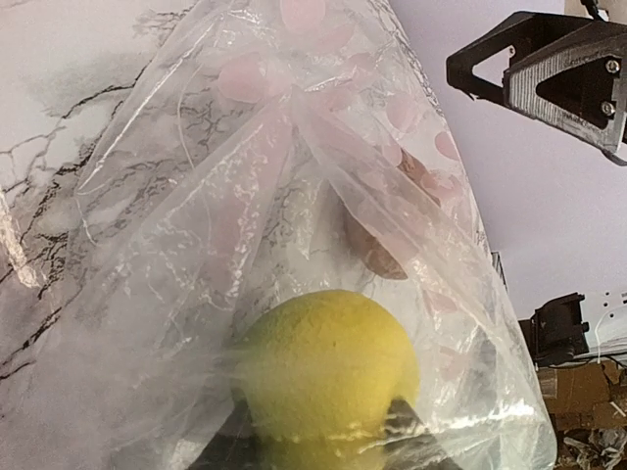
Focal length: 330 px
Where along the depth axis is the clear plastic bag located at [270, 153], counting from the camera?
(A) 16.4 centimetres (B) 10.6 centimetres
A
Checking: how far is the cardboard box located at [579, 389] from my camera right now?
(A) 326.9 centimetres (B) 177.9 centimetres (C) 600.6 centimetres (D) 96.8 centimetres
B
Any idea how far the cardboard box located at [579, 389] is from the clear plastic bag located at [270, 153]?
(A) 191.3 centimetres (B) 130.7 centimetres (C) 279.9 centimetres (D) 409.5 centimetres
C
